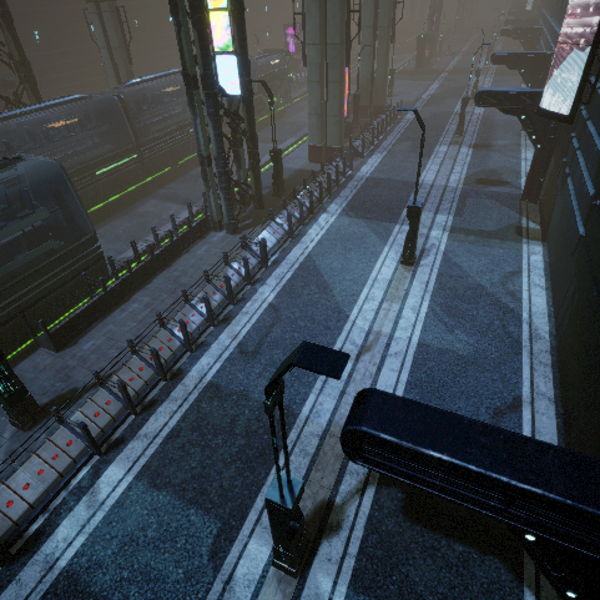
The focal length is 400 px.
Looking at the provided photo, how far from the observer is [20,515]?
8404 millimetres

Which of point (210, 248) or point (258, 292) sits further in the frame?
point (210, 248)

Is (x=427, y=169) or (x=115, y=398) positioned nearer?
(x=115, y=398)

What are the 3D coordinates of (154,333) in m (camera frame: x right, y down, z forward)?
(-4.76, 1.06, 12.96)

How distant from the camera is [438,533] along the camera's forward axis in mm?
8238

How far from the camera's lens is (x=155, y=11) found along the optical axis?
42207 millimetres

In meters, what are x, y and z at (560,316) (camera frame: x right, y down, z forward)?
(7.66, 0.43, 12.06)

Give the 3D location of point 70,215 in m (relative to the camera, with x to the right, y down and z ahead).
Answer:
(-8.16, -3.03, 13.74)

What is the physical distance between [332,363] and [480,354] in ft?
29.6

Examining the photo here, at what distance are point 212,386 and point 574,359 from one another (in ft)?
30.3

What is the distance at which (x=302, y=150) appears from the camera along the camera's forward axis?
2667 cm

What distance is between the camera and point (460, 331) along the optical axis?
12.5 metres

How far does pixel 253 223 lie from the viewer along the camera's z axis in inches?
731

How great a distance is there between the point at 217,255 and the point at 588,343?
1267cm

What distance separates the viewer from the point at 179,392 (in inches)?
437

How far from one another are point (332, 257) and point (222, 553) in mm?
10711

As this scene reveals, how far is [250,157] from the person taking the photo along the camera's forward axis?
1762 centimetres

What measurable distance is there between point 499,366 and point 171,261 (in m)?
12.4

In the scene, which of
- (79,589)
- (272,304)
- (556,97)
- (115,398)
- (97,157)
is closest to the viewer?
(79,589)

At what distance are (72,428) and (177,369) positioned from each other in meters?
3.00

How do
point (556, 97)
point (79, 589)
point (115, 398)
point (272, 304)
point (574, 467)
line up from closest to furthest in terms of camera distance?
point (574, 467), point (79, 589), point (115, 398), point (272, 304), point (556, 97)

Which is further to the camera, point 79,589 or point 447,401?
point 447,401

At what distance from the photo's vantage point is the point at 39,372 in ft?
38.8
